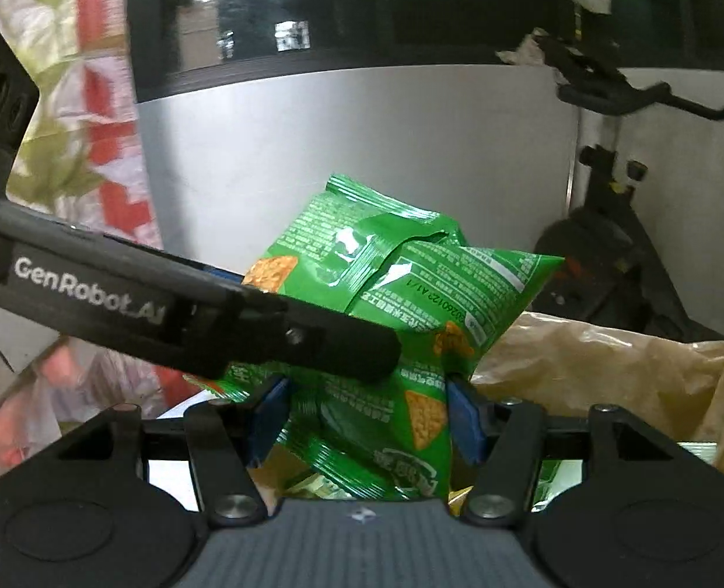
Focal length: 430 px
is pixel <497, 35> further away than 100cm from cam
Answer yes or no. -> yes
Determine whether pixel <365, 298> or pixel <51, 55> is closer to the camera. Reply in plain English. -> Pixel <365, 298> is nearer the lens.
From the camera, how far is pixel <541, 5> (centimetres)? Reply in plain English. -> 122.4cm from the camera.
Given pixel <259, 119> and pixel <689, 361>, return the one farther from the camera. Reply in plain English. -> Pixel <259, 119> is farther.
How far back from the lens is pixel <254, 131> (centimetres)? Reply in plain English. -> About 106.8cm from the camera.
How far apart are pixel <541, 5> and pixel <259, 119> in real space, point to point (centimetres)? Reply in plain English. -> Around 109.0cm.
